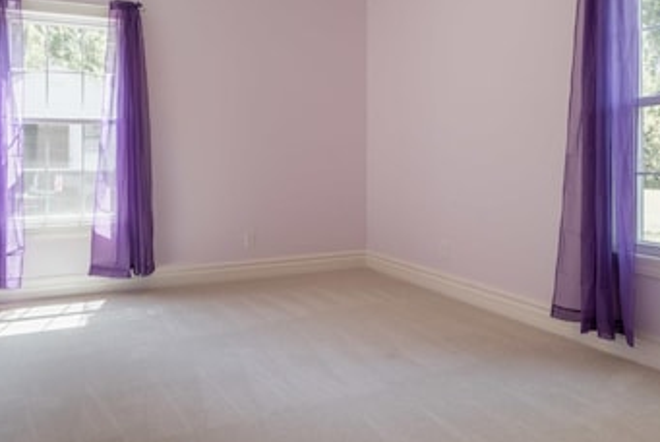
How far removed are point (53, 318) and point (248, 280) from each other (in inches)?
63.8

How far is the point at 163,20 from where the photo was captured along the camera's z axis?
4.23m

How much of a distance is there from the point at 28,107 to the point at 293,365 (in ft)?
9.63

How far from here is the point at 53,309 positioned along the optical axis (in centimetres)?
388

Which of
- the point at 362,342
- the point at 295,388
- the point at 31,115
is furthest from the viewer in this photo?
the point at 31,115

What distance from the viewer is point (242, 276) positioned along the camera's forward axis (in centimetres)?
480

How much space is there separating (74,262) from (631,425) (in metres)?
3.83

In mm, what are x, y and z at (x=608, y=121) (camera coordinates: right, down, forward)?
(1507, -553, 2827)

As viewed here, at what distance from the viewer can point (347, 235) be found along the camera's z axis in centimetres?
526

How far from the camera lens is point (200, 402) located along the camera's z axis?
2.48 metres

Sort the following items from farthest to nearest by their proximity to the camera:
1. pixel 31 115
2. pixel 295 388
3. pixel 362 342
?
pixel 31 115 > pixel 362 342 > pixel 295 388

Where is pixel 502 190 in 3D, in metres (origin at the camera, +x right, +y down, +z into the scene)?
(1.21, -0.23, 3.71)

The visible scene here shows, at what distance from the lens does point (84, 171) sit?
4.23 meters

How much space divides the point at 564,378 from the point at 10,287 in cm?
374

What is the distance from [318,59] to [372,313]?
2494mm

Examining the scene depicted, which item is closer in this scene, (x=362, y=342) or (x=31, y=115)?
(x=362, y=342)

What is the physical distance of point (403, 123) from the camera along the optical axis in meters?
4.69

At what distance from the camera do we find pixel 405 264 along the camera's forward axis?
478 cm

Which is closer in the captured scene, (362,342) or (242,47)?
(362,342)

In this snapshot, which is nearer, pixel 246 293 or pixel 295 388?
pixel 295 388

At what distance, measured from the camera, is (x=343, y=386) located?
105 inches

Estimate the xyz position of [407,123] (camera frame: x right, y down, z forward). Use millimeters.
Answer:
(688, -895, 4636)

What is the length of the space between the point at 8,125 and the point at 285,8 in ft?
8.29
